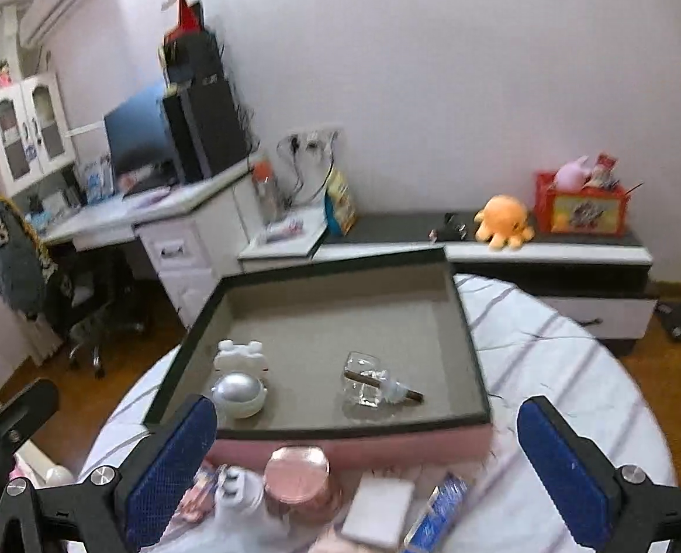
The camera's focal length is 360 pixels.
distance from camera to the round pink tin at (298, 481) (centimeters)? 20.7 centimeters.
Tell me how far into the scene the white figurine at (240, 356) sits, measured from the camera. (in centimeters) It's 31.5 centimeters away.
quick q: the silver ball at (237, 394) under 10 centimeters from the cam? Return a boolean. False
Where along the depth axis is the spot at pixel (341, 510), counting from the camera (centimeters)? Approximately 22.5 centimeters.
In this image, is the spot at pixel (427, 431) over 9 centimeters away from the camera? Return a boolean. True
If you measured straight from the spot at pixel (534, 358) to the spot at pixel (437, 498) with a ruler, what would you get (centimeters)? I get 17.0 centimeters.
